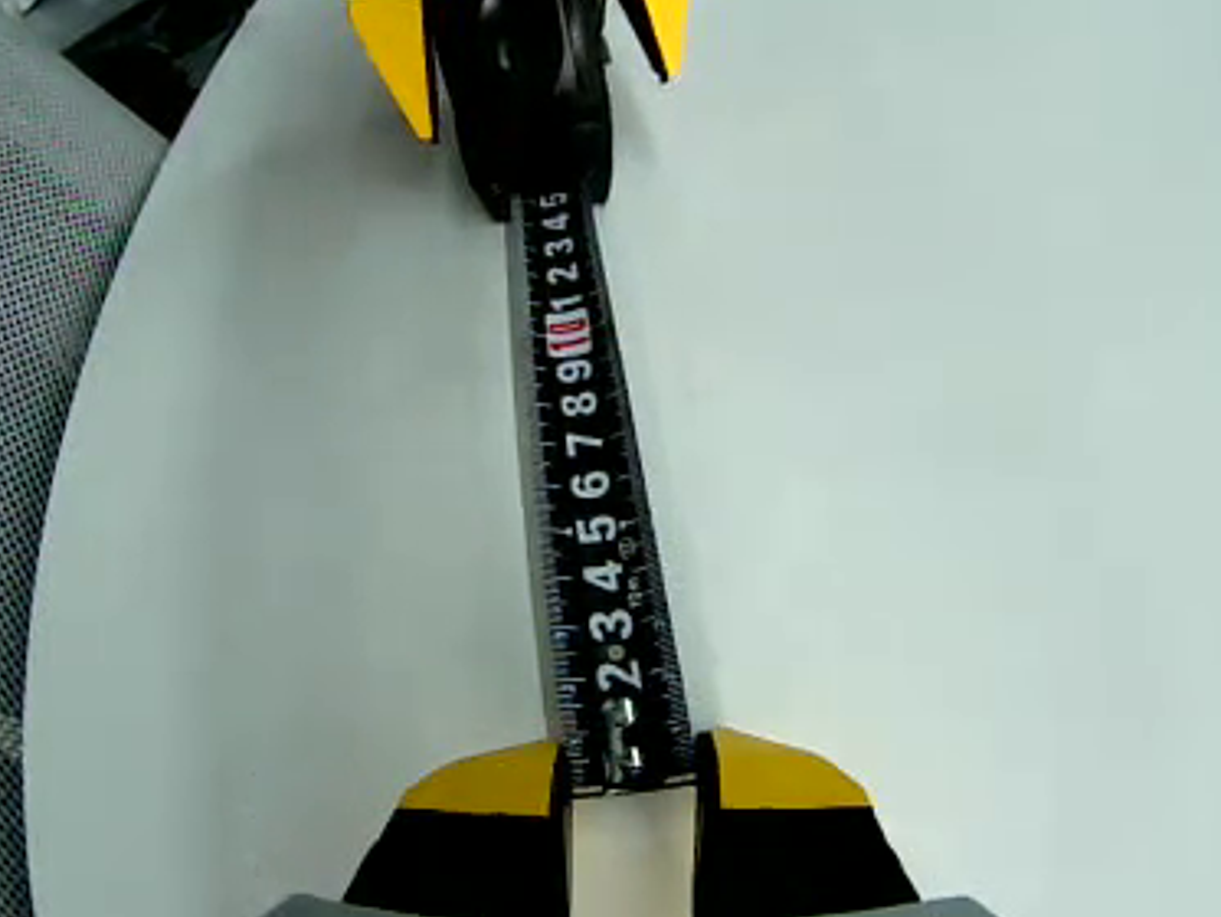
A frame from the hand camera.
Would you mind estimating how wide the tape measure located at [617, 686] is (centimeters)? 2.4 cm.
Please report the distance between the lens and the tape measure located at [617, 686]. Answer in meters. 0.120 m.
